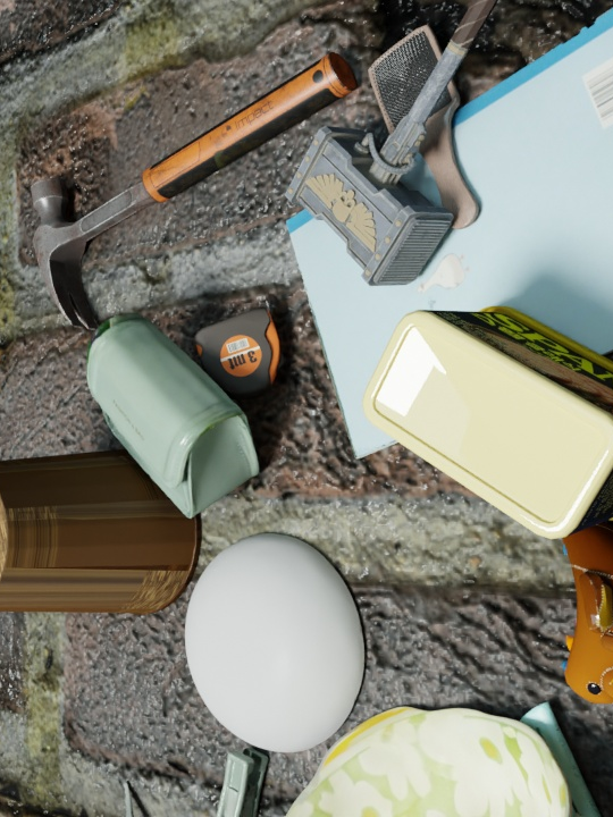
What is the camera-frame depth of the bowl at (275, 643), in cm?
71.2
